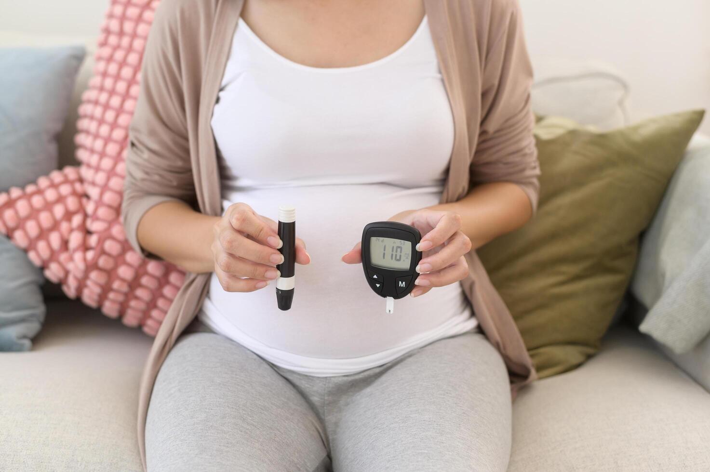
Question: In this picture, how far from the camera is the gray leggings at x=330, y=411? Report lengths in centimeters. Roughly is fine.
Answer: roughly 100cm

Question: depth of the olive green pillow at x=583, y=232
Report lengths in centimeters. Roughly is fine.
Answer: roughly 118cm

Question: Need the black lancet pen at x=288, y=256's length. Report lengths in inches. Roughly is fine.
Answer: roughly 4in

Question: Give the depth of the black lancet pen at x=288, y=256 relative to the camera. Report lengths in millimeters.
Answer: roughly 914mm

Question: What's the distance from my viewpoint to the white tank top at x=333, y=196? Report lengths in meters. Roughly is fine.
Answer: roughly 1.01m

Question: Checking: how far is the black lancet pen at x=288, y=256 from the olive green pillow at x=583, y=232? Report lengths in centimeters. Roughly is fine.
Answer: roughly 46cm

